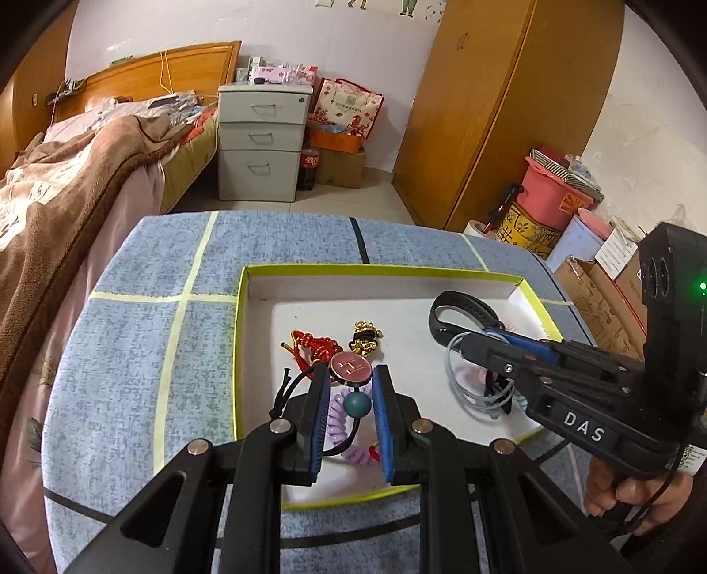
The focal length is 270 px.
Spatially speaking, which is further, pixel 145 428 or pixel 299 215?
pixel 299 215

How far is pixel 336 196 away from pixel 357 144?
0.321m

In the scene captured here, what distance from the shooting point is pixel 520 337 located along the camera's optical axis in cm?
15.5

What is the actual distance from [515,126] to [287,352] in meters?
1.071

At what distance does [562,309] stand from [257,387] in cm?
38.4

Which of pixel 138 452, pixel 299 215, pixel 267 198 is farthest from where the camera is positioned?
pixel 267 198

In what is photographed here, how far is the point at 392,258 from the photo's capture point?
0.266m

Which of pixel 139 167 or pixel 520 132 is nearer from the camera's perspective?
pixel 139 167

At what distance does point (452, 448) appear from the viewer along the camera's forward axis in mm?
64

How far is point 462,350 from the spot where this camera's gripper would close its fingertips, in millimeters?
78

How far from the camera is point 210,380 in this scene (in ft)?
0.491

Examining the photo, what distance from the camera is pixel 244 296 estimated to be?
0.172 m

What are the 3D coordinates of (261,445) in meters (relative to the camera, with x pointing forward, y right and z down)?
(0.065, -0.024, 0.039)

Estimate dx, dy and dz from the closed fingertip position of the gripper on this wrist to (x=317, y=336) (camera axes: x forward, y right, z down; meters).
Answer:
(0.059, -0.022, -0.012)

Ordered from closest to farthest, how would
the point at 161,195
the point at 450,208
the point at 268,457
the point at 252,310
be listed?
the point at 268,457 → the point at 252,310 → the point at 161,195 → the point at 450,208

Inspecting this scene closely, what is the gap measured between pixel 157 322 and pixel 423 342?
204mm

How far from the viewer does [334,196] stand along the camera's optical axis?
1393 millimetres

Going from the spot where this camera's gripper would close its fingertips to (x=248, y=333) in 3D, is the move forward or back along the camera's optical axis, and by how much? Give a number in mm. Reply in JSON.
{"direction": "forward", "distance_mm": 41}

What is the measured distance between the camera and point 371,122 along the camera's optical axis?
1239 millimetres

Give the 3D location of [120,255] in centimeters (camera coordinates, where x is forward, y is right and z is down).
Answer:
(19.0, -22.0, -4.7)

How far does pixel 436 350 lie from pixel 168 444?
0.651 feet

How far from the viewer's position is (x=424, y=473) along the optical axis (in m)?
0.062

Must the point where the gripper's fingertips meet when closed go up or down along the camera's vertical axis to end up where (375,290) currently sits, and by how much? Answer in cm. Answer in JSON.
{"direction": "up", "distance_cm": 4.5}

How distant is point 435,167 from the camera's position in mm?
1093

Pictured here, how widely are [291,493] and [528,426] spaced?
185 millimetres

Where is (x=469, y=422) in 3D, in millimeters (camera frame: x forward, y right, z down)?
(167, 86, 84)

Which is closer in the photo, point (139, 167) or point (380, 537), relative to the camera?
point (380, 537)
